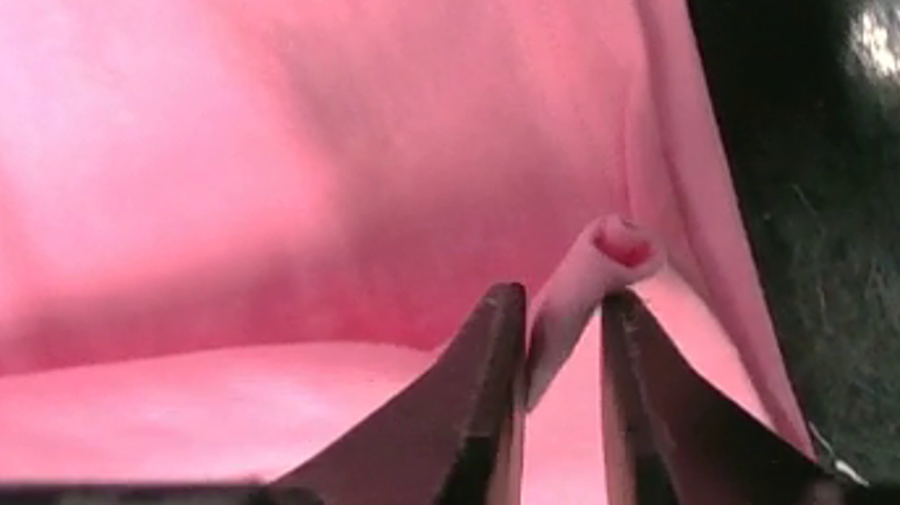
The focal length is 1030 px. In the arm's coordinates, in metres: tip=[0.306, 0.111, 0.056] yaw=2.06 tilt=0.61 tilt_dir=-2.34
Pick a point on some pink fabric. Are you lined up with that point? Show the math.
Pink fabric: at (205, 1)
Spot straight below the gripper: (570, 296)
Gap right in the image ≈ -0.078 m
Gap up in the image ≈ 0.039 m
Image right, in the arm's axes = (cos(yaw), sin(yaw)) = (cos(2.06), sin(2.06)) = (-0.470, 0.883)
Image up, in the arm's axes = (-sin(yaw), cos(yaw)) = (-0.883, -0.470)
Move = gap right × image right + gap up × image up = -0.078 × (-0.470, 0.883) + 0.039 × (-0.883, -0.470) = (0.002, -0.087) m
Goal = tip + move = (0.306, 0.111) + (0.002, -0.087) = (0.308, 0.024) m
Length of the move = √(0.002² + (-0.087)²) = 0.087 m
Lined up (within 0.02 m)? 0.087 ≥ 0.02, so no
